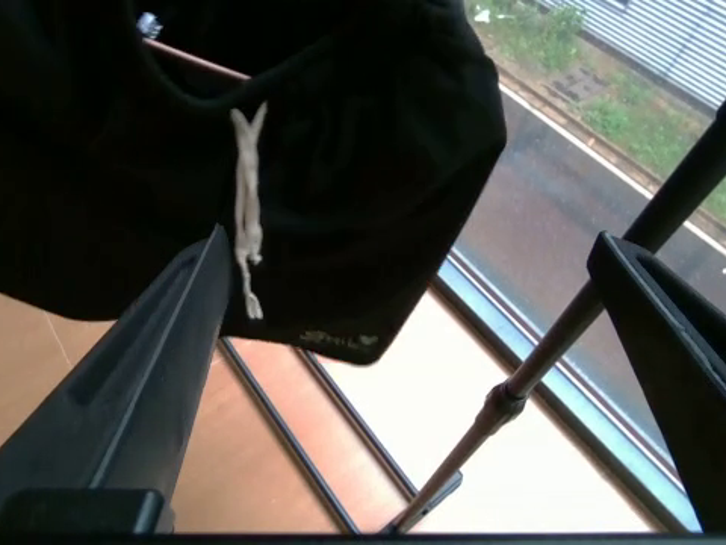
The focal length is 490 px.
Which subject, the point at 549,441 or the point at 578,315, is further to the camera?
the point at 549,441

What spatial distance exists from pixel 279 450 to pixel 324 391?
19.3 centimetres

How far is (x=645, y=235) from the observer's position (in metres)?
0.256

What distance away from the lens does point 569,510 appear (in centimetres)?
123.6

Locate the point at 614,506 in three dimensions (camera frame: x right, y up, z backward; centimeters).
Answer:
(65.8, -61.0, -125.2)

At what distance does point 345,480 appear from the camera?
1.216 metres

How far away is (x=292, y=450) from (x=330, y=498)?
5.87 inches

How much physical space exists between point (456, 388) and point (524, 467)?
0.268 meters

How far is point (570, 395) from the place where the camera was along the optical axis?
136.9 cm

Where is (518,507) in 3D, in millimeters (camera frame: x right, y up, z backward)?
(396, -600, -1233)

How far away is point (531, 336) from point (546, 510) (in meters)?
0.465

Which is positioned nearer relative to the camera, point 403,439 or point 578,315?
point 578,315

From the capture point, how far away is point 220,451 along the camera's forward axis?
1213 mm

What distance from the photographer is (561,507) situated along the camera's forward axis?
4.059ft

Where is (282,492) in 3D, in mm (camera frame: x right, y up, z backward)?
(-193, -528, -1178)

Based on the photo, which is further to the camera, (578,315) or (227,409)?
(227,409)

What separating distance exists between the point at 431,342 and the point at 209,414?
2.109 ft

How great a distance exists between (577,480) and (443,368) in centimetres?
45.2

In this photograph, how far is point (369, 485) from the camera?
121.5cm

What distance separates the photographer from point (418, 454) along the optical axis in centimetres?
126.9

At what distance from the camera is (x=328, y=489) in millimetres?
1188
